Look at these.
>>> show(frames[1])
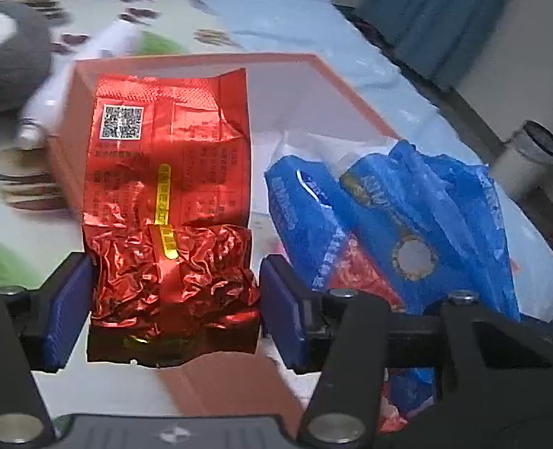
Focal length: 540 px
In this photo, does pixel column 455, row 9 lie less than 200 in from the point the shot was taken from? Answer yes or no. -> yes
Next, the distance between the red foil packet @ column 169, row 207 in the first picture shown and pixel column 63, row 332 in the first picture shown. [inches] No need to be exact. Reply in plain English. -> 3 in
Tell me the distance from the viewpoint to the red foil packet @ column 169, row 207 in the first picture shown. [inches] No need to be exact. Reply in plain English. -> Roughly 7 in from the viewpoint.
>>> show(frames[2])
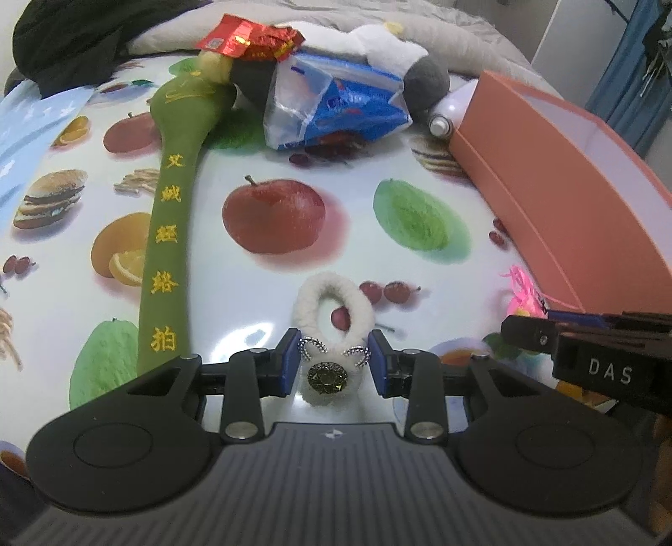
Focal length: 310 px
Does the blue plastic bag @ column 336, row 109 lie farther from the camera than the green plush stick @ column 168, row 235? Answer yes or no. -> yes
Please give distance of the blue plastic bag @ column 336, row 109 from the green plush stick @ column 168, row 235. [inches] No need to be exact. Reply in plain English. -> My estimate is 7 in.
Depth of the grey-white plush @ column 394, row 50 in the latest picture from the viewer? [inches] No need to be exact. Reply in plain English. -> Estimated at 12 in.
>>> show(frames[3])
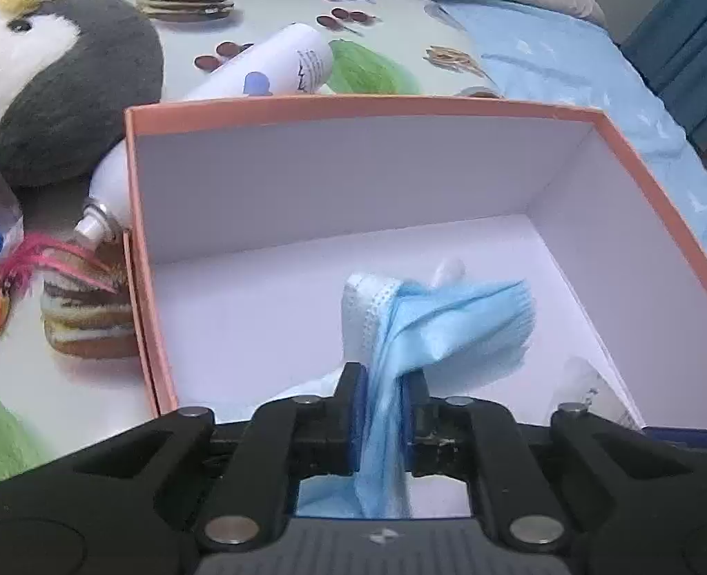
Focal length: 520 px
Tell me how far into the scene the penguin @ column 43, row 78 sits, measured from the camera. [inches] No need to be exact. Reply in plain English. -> Roughly 9 in from the viewpoint.
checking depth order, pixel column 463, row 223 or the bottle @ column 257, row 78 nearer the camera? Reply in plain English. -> The bottle @ column 257, row 78 sits closer.
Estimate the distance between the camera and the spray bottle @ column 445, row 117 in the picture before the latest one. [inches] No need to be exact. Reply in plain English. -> That's 14 in.
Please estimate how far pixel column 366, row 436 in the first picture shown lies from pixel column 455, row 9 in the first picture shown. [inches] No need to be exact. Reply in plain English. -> Around 99 in, point to point.
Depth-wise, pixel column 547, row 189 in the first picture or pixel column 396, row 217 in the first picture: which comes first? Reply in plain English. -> Pixel column 396, row 217 in the first picture is closer.
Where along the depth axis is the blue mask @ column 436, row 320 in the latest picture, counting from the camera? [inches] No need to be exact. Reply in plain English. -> Depth: 6 in.
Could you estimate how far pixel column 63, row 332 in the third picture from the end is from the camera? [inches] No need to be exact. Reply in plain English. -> Roughly 4 in from the viewpoint.
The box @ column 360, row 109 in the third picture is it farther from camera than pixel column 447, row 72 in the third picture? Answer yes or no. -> no
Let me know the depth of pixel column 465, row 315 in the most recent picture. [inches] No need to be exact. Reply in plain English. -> 6 in, roughly.
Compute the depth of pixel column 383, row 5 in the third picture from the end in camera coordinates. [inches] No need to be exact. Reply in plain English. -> The camera is 99 in from pixel column 383, row 5 in the third picture from the end.
